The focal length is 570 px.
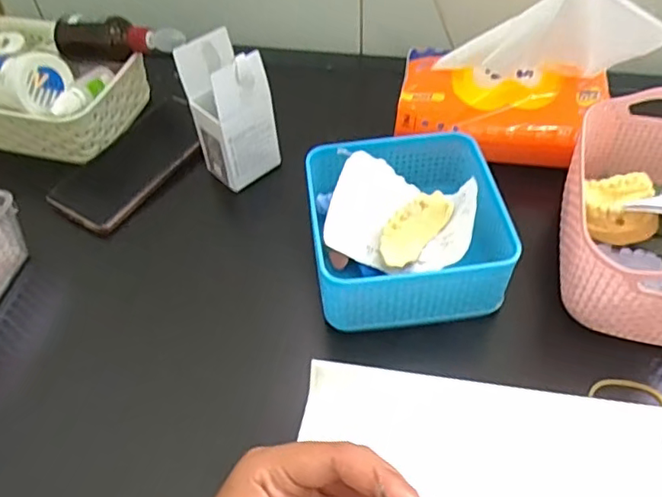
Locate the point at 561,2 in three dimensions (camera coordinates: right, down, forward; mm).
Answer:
(160, -171, 395)

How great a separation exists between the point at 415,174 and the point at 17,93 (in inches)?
13.13

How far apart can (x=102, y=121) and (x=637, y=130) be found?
447 mm

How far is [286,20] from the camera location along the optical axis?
762 millimetres

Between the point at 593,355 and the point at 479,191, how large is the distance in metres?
0.151

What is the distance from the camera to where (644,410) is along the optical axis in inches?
13.92

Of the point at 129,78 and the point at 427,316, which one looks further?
the point at 129,78

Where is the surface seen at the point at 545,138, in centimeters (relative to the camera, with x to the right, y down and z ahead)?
(17.4, -9.0, 46.3)

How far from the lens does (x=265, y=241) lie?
1.805ft

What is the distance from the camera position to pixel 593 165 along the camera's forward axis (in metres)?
0.464

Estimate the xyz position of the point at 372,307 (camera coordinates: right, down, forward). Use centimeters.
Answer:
(2.8, 4.0, 38.3)

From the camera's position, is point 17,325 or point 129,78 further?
point 129,78

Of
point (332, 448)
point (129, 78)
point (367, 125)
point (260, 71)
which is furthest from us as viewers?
point (367, 125)

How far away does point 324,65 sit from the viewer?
0.590m

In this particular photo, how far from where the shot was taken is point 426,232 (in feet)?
1.316

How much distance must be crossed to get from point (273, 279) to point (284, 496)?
0.334m

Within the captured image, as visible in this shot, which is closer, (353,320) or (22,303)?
(353,320)

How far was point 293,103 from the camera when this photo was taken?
0.572 metres

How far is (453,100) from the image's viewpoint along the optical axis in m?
0.472

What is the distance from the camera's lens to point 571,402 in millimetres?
370

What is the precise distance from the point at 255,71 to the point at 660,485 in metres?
0.377

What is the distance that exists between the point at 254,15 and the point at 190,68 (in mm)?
340

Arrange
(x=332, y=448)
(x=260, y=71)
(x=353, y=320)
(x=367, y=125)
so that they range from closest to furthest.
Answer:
(x=332, y=448)
(x=353, y=320)
(x=260, y=71)
(x=367, y=125)
